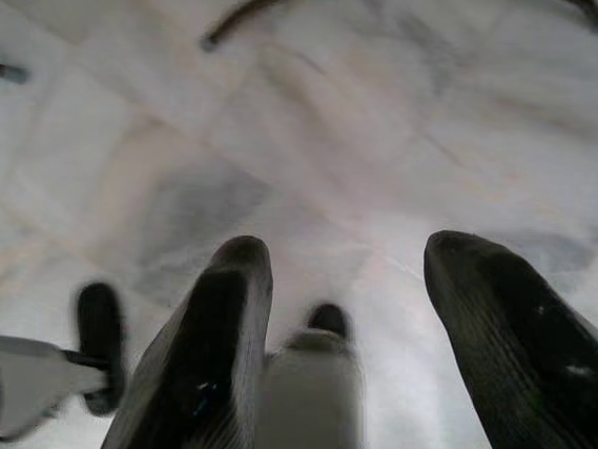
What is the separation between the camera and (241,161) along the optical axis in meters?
0.670

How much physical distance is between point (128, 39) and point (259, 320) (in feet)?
2.904

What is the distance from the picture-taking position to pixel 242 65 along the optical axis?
27.83 inches

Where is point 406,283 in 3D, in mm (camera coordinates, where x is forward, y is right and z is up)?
(630, 159, -87)

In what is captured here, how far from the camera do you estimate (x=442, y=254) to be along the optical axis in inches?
3.60

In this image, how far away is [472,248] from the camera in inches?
3.29

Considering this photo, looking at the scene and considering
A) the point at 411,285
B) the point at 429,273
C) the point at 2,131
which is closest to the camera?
the point at 429,273

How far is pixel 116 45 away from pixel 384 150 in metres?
0.563

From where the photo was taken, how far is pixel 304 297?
64.1 cm

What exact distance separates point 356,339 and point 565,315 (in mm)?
587

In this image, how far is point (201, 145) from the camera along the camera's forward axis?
2.256 feet

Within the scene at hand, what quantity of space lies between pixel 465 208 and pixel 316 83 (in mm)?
301

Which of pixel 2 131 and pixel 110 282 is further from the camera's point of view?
pixel 2 131

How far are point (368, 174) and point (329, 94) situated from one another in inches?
5.59

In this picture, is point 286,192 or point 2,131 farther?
point 2,131

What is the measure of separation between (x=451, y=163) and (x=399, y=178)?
82 millimetres

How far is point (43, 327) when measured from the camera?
66.5 cm

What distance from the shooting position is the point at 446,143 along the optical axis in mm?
646

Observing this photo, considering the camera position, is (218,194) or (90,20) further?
(90,20)

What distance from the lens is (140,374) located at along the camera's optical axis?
63 mm

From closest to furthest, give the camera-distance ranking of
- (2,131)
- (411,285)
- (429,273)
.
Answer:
(429,273), (411,285), (2,131)

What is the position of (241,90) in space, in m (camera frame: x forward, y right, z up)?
(0.694, -0.095, 0.219)

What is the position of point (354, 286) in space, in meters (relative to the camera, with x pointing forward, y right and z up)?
(0.635, 0.083, -0.092)
